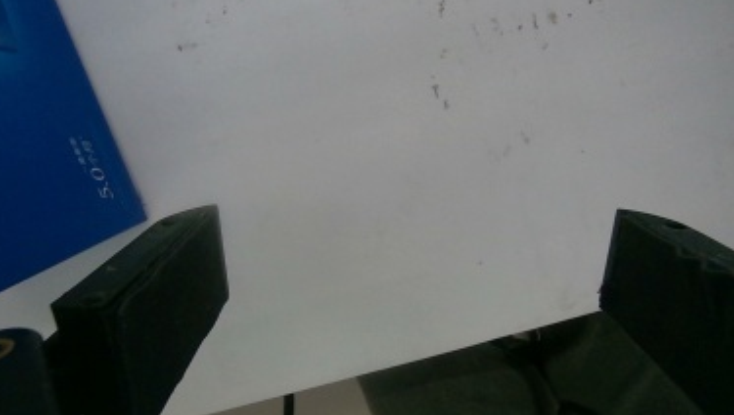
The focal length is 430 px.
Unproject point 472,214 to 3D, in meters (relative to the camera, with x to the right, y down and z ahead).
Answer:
(0.064, 0.004, 0.257)

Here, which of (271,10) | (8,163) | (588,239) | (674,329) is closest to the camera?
(674,329)

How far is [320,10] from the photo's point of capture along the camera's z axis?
23.0cm

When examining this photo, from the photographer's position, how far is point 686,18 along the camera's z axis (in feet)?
0.772

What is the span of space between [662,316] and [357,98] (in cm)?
19.3

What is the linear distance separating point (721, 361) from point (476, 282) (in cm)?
20.4

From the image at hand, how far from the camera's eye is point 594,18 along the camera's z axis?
0.769 ft

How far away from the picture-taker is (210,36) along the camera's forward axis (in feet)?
0.760

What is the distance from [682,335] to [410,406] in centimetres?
37.5

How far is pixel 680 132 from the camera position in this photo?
0.249 meters

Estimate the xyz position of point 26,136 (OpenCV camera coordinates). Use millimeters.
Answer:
(-144, -30, 179)

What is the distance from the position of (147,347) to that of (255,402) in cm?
23.9

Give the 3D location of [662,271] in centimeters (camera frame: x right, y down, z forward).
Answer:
(5.3, 1.1, 7.5)

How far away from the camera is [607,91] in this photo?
24.3 cm

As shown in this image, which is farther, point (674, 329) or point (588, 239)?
point (588, 239)

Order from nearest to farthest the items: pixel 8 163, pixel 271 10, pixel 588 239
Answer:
pixel 8 163 < pixel 271 10 < pixel 588 239

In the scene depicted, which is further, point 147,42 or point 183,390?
point 183,390

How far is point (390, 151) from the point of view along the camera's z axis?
9.76 inches

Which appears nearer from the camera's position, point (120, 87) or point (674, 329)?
point (674, 329)

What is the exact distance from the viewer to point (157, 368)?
0.073 metres

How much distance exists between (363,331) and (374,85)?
0.498 feet

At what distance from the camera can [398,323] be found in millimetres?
271

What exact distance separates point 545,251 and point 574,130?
7.6 centimetres
